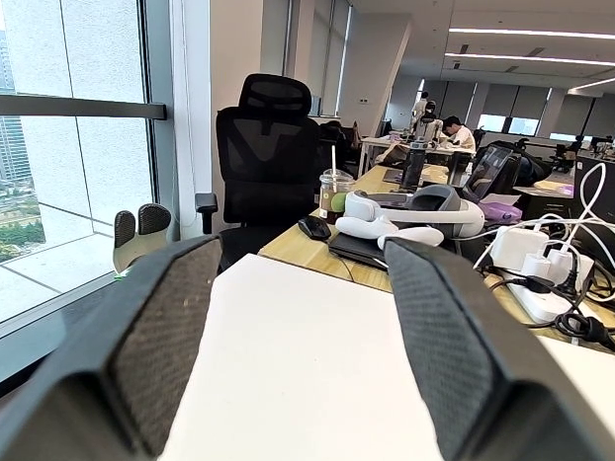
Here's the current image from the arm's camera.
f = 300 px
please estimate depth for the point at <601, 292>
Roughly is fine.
577 mm
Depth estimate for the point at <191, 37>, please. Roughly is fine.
1347 mm
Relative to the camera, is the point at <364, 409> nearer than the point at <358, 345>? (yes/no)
Yes
